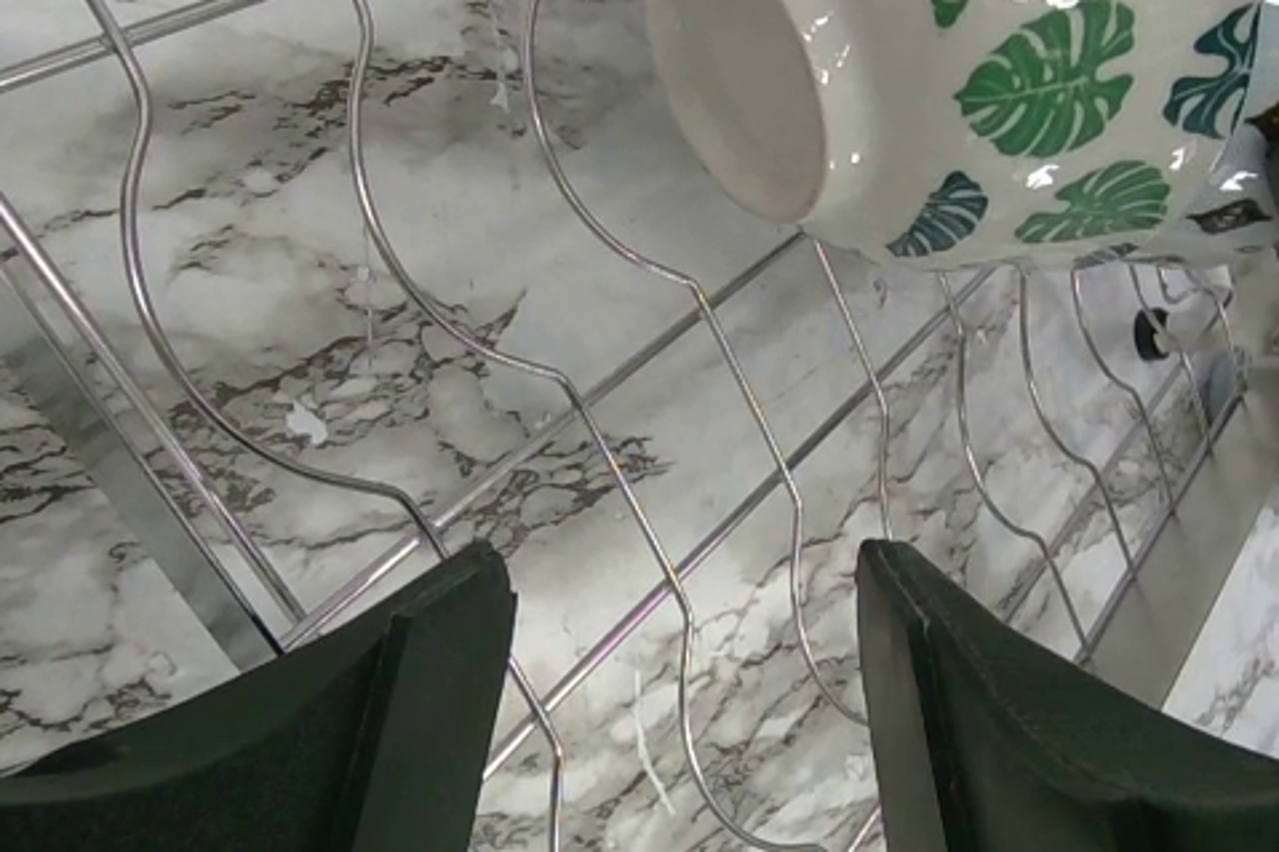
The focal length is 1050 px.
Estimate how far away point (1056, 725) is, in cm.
8.2
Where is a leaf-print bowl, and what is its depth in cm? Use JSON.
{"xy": [954, 6], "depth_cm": 14.9}
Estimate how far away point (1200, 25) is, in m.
0.156
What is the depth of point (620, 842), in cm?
25.2
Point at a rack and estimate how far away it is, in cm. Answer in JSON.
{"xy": [1002, 351], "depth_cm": 37.7}
